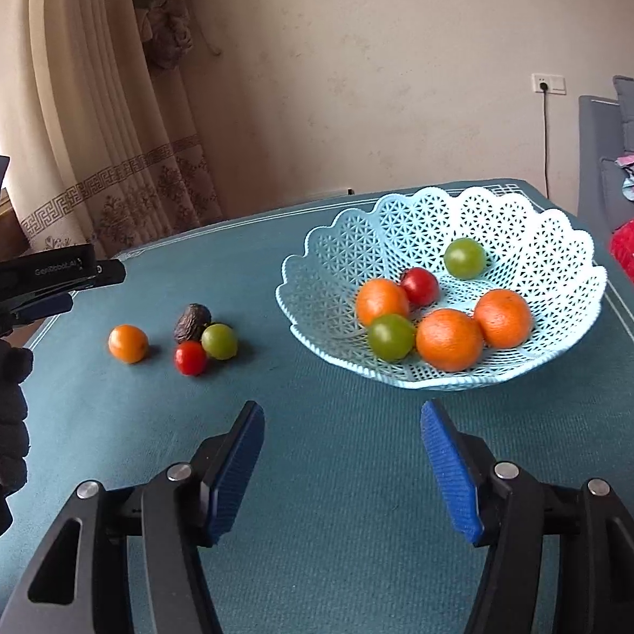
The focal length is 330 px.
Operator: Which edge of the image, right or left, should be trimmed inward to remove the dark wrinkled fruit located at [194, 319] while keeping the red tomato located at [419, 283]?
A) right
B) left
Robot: B)
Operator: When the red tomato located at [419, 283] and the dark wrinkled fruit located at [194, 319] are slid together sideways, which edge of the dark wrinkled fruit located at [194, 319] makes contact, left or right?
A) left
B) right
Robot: B)
